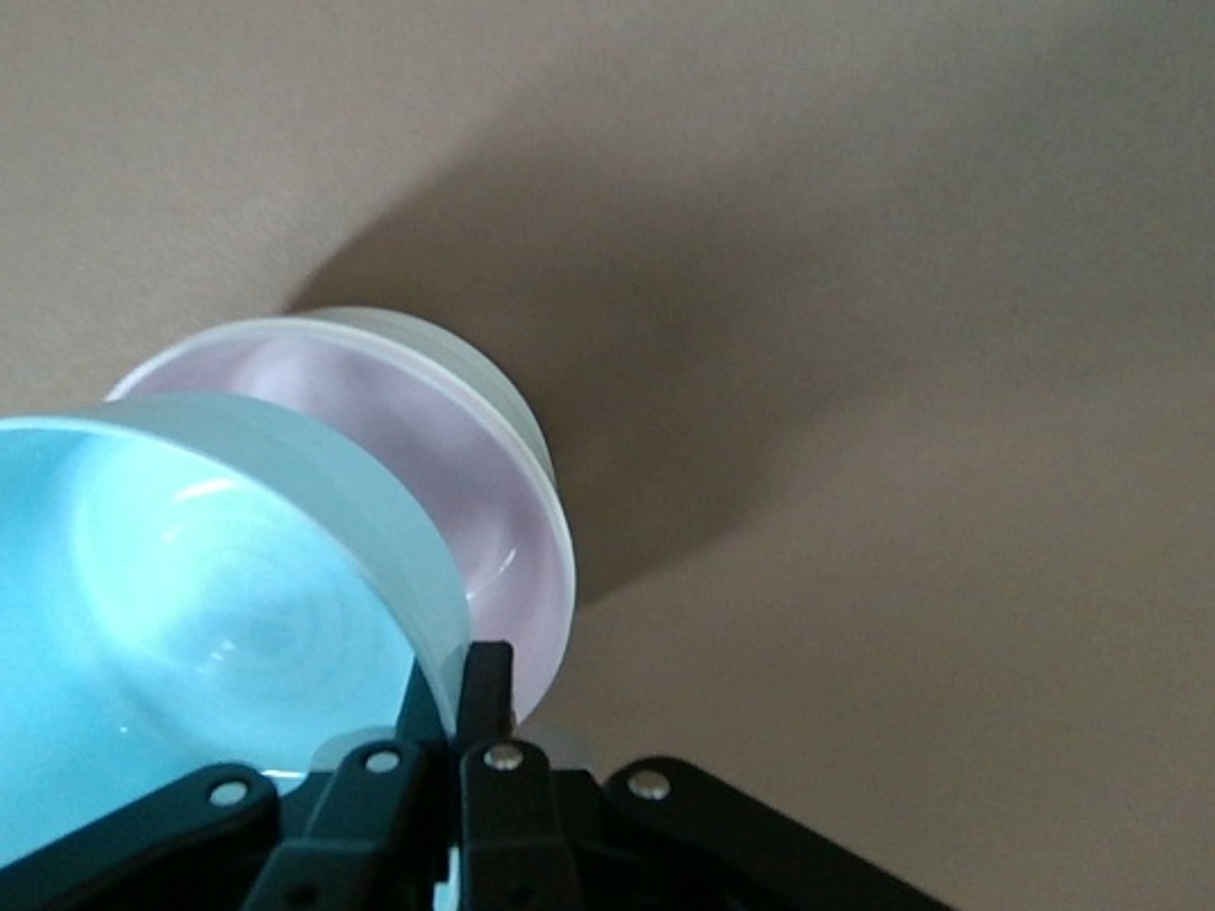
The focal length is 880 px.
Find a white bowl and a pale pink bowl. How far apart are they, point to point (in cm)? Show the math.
White bowl: at (441, 339), depth ≈ 22.2 cm
Pale pink bowl: at (473, 480), depth ≈ 22.4 cm
Gap across the image ≈ 3.7 cm
Depth gap = 22.4 − 22.2 = 0.2 cm
Distance = √(gap across the image² + depth gap²) = √(3.7² + 0.2²) = 3.7 cm
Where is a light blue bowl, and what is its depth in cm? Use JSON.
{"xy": [110, 614], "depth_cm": 18.0}
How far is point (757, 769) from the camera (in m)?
0.26
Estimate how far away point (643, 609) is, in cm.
24.4
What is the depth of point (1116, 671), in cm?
22.6
